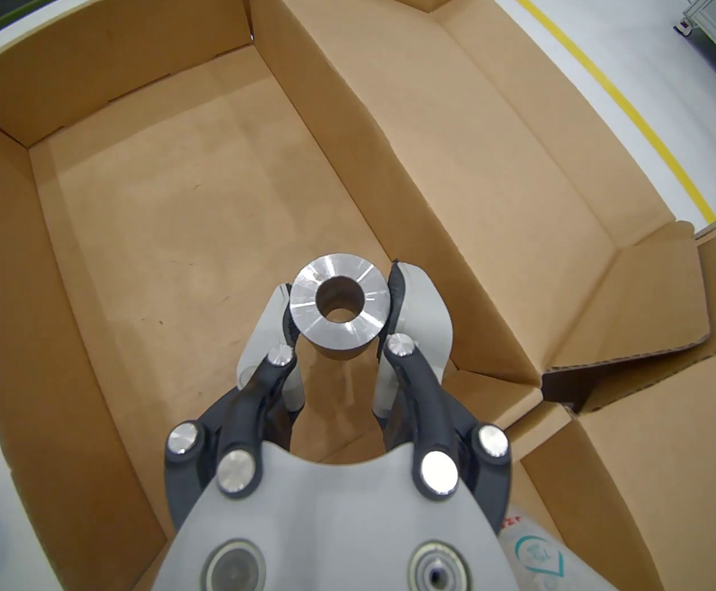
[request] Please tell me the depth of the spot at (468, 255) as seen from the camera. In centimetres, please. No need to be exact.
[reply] approximately 12 cm
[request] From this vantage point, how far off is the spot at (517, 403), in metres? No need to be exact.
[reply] approximately 0.11 m
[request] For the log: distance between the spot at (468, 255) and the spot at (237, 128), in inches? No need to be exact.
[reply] approximately 8 in
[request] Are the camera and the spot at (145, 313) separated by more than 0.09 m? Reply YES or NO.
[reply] YES
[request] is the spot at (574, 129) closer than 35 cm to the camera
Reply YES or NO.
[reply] YES
